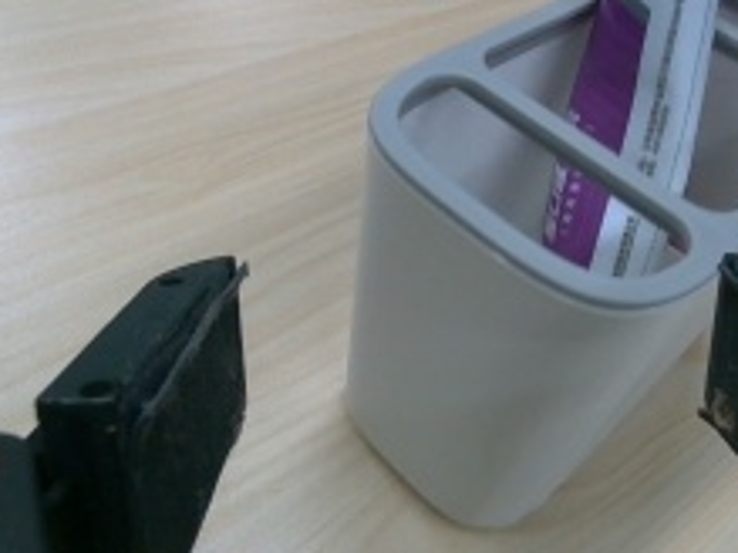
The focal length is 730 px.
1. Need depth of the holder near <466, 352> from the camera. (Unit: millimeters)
Depth: 159 millimeters.
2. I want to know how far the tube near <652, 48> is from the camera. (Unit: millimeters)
Somewhere near 180 millimeters.
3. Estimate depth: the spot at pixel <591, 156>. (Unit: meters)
Close to 0.150 meters.
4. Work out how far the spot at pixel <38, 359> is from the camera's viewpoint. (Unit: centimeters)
Estimated at 23.5 centimeters.
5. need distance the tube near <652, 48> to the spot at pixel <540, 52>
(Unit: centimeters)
The distance is about 2.8 centimeters.
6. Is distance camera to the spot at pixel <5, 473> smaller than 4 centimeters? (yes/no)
No
